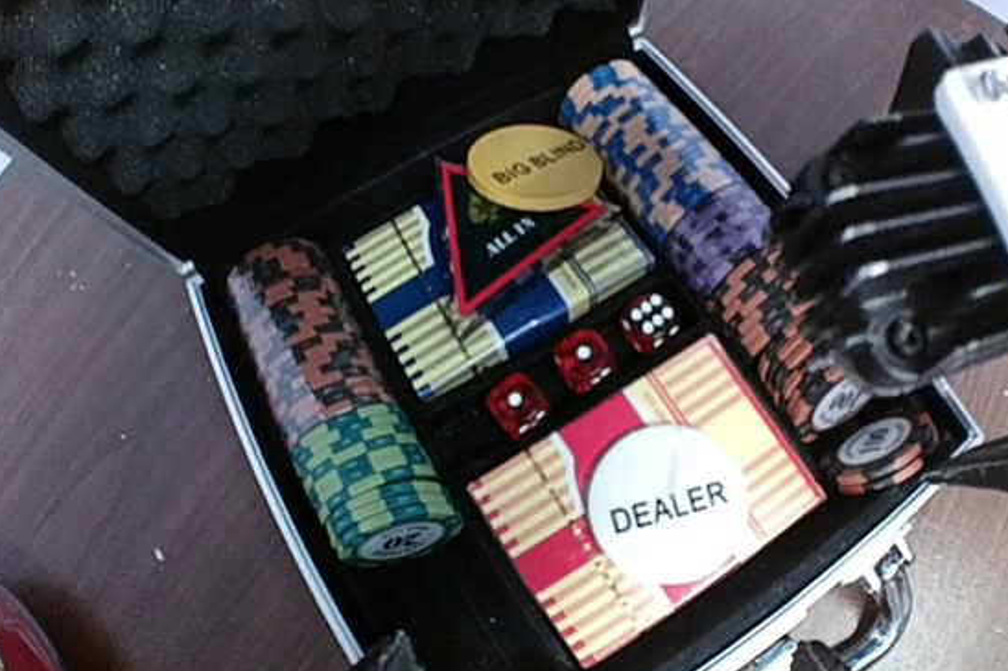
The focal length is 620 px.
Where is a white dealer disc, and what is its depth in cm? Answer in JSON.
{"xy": [666, 502], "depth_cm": 17.5}
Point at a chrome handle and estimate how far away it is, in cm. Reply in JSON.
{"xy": [887, 587], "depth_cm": 17.2}
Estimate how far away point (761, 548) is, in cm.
17.6
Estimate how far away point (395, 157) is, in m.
0.204
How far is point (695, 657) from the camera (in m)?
0.154
